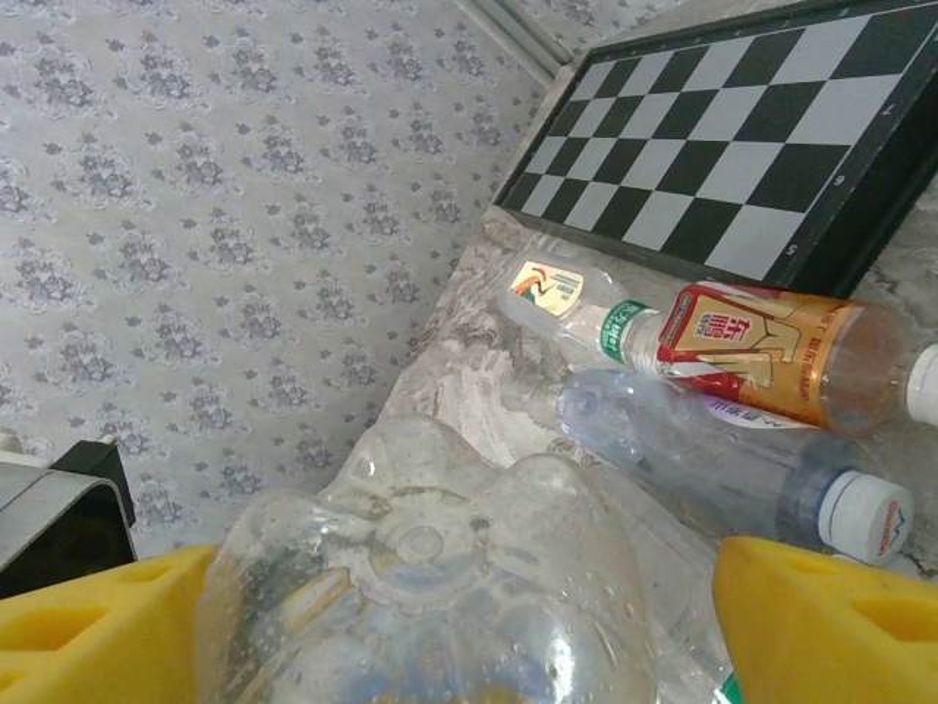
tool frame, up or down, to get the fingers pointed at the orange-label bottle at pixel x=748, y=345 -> down
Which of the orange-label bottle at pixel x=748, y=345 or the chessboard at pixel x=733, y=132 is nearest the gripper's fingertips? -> orange-label bottle
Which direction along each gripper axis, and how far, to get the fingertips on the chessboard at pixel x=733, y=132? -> right 16.2 cm, up 4.5 cm, forward 30.6 cm
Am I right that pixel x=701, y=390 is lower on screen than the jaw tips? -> no
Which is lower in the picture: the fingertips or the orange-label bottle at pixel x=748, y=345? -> the fingertips
